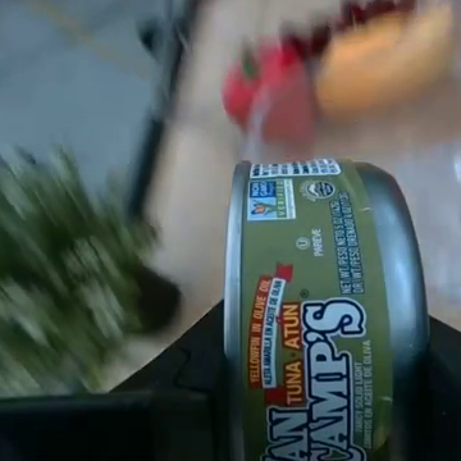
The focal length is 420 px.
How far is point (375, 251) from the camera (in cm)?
7.7
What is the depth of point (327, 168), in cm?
9.5
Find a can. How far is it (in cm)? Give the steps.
Pixel: (328, 324)
Edge pixels: (226, 309), (425, 309)
Size in the image = 425 − 226 = 199 px
Physical size ≈ 3.6 cm
Distance = focal length × physical size / size in the image = 420 × 3.6 / 199 = 7.6 cm
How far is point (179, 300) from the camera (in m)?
0.389
